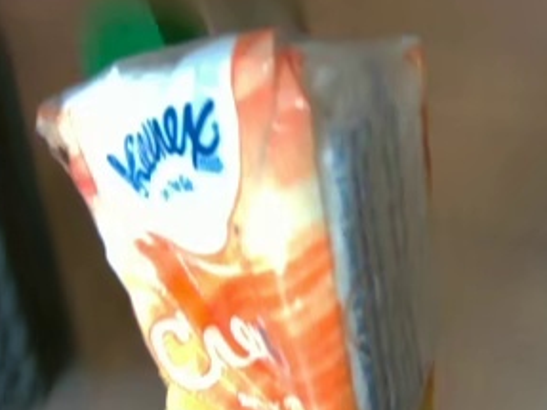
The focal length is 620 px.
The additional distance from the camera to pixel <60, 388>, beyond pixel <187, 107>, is 529 mm.
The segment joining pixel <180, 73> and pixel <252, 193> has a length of 15 mm.
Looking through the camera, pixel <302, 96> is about 62 mm away.
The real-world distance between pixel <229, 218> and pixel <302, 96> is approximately 17 mm.
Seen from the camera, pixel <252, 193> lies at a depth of 67 mm.
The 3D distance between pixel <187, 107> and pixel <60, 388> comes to 590 mm.
